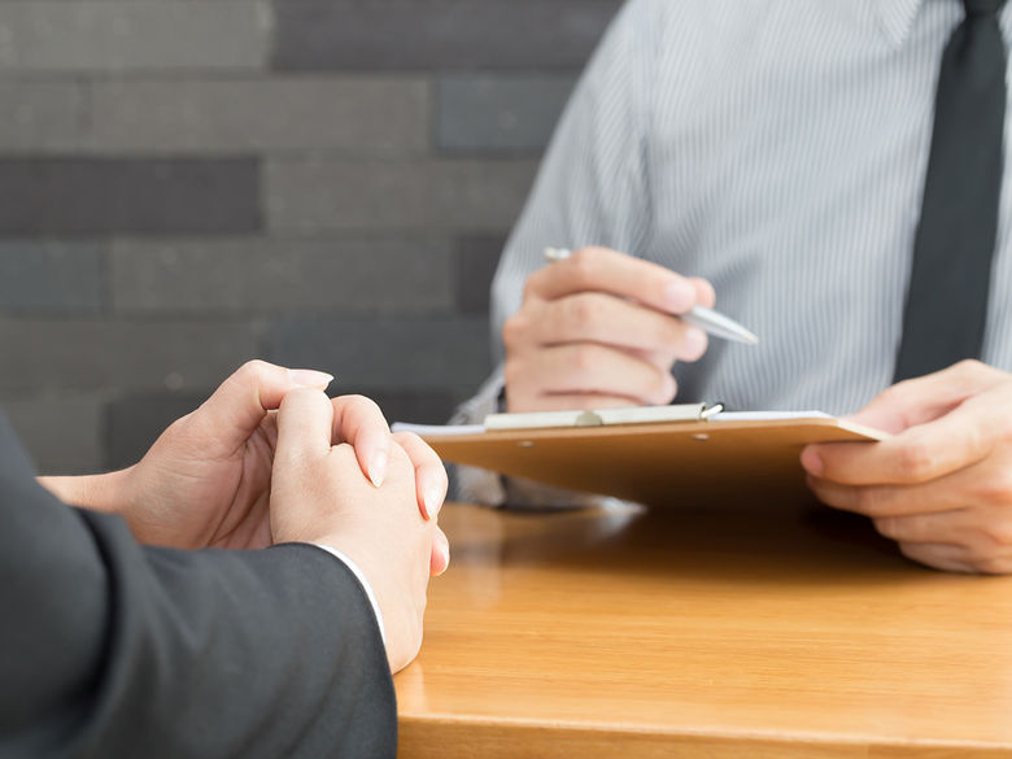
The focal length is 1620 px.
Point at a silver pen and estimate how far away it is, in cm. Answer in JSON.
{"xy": [693, 315], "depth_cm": 97.8}
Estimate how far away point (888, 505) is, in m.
0.847
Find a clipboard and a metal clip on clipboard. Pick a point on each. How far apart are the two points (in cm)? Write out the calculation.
Clipboard: pixel (654, 454), depth ≈ 80.9 cm
Metal clip on clipboard: pixel (602, 417), depth ≈ 78.7 cm
Gap across the image ≈ 3.3 cm
Depth gap = 80.9 - 78.7 = 2.2 cm
Straight-line distance = sqrt(gap across the image^2 + depth gap^2) = sqrt(3.3^2 + 2.2^2) = 4.0 cm
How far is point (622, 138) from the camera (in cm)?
131.9
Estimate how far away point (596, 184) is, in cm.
133.4
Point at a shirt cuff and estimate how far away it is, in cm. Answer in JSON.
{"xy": [362, 583], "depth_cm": 64.0}
